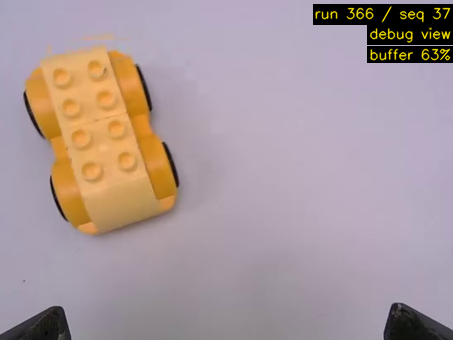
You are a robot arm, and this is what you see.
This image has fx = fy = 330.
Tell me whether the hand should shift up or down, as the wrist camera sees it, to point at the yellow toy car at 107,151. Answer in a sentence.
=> Go up.
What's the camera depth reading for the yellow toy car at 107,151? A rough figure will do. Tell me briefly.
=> About 6 inches.
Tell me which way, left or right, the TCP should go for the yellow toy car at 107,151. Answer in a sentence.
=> For the yellow toy car at 107,151, it's left.
